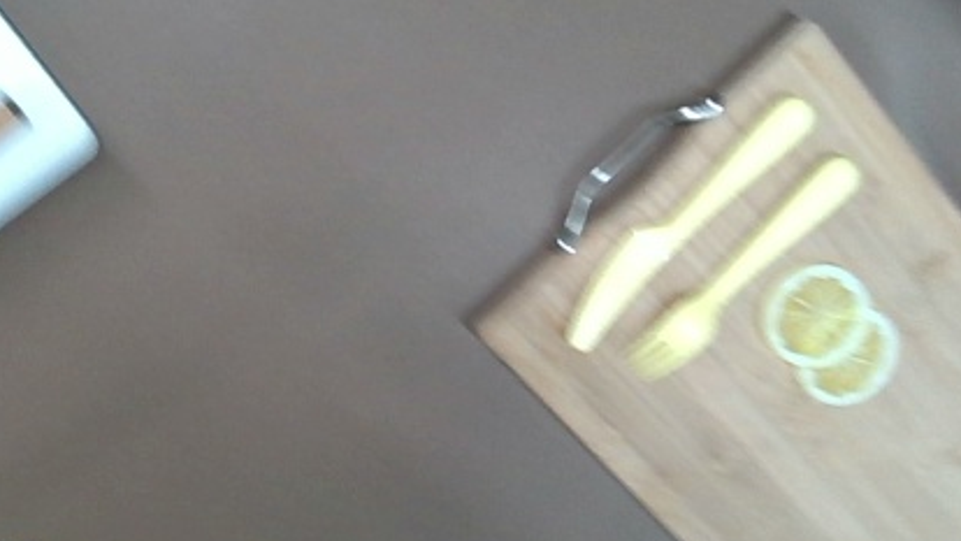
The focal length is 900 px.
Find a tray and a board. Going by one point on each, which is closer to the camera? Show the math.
Tray: pixel (8, 105), depth ~ 34.7 cm
Board: pixel (915, 488), depth ~ 53.7 cm
Compare the depths: 34.7 < 53.7
Closer to the camera: tray
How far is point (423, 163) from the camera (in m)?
0.471
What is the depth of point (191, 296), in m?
0.473
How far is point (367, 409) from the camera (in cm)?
49.9
